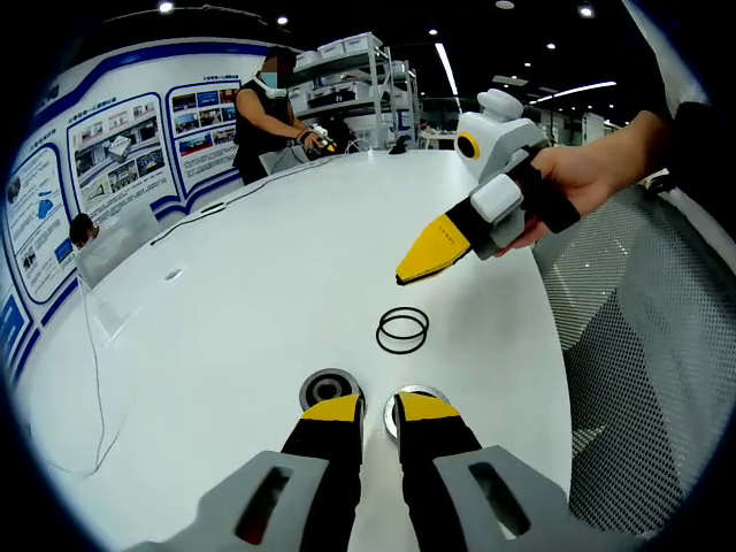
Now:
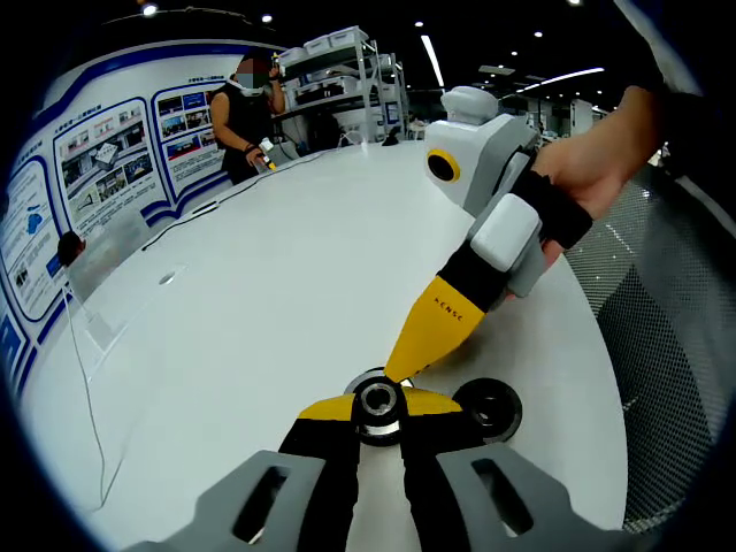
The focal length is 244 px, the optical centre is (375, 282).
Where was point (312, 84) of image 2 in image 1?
[325, 88]
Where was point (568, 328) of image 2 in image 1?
[530, 340]
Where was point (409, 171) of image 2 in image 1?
[409, 182]
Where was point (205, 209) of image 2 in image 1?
[213, 209]
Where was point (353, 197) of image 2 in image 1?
[351, 206]
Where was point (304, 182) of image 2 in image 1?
[309, 188]
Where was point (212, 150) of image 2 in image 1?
[224, 148]
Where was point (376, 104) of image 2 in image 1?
[387, 110]
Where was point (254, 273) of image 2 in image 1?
[253, 273]
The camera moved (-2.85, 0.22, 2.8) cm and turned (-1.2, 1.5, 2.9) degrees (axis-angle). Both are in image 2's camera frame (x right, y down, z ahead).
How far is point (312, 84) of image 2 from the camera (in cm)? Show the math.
In image 1: (325, 88)
Lens distortion: too large to triangulate
Depth by eye: about 181.1 cm
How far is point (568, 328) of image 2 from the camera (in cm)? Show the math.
In image 1: (530, 340)
Lens distortion: too large to triangulate
Depth by eye: about 15.4 cm
